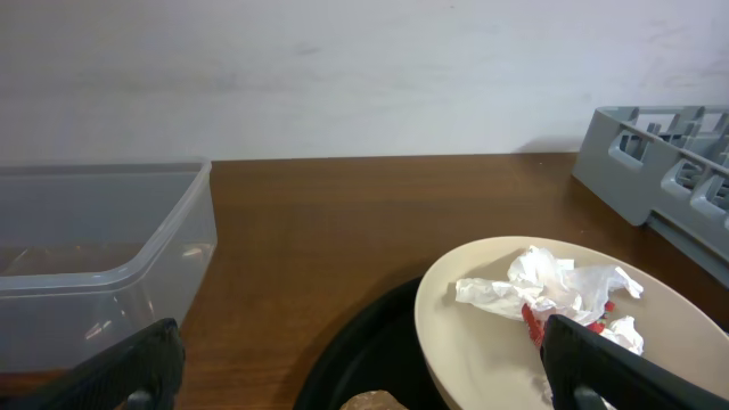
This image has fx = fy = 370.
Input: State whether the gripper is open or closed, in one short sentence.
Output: The gripper is open.
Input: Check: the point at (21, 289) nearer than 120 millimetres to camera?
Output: No.
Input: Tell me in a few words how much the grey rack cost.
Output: Can't tell from the photo.
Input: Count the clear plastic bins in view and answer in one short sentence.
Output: There is one clear plastic bin.
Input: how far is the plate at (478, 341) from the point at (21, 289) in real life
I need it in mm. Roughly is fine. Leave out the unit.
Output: 310
